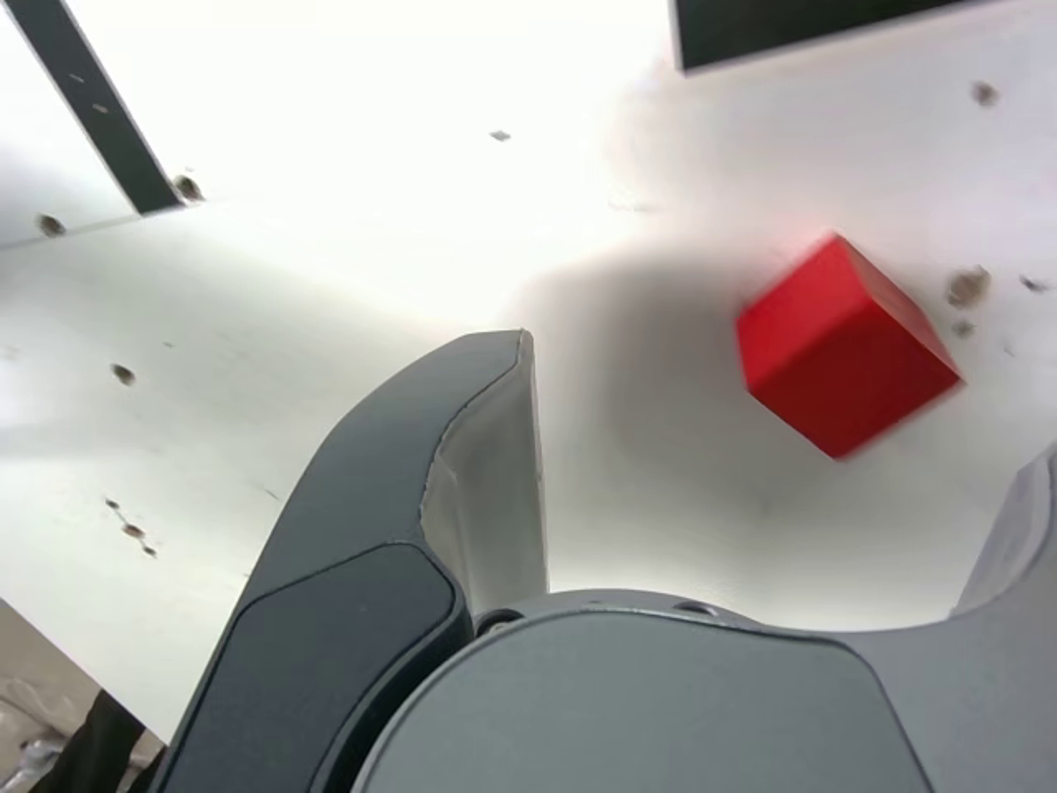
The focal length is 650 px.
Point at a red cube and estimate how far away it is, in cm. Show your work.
Pixel: (843, 356)
Edge pixels: (779, 283), (894, 421)
Apparent size = √((894 − 779)² + (421 − 283)²) = 180 px
Actual size ≈ 5.1 cm
Distance from the camera = focal length × actual size ÷ apparent size = 650 × 5.1 ÷ 180 = 18.4 cm
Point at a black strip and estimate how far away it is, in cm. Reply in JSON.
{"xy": [53, 33], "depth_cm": 19.4}
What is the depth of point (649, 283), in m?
0.209
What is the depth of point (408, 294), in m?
0.228
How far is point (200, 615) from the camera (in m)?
0.395
